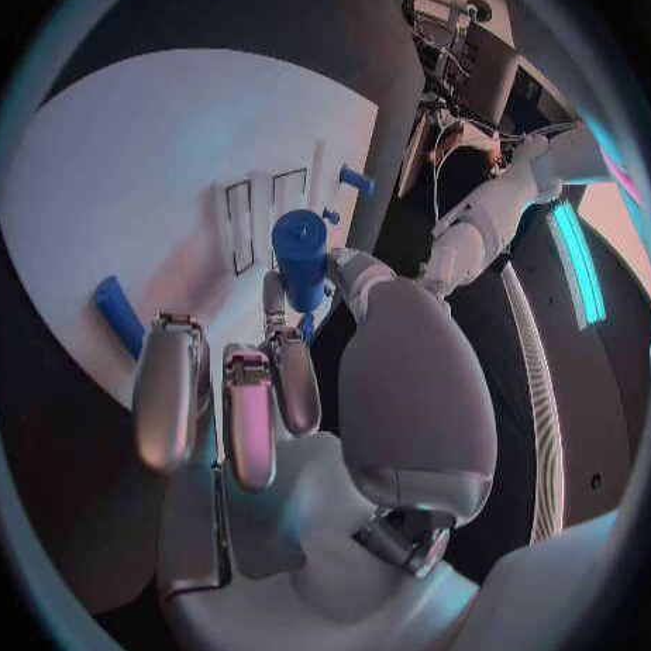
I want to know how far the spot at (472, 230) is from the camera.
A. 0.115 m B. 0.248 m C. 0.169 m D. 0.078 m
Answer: B.
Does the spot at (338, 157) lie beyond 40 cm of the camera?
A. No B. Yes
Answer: A.
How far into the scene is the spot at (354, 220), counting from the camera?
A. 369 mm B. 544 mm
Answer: A.
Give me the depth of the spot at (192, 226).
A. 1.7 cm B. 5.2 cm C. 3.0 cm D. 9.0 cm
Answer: D.
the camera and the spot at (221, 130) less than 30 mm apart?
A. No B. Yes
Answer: A.
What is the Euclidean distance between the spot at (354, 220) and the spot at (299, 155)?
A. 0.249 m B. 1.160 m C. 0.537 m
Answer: A.
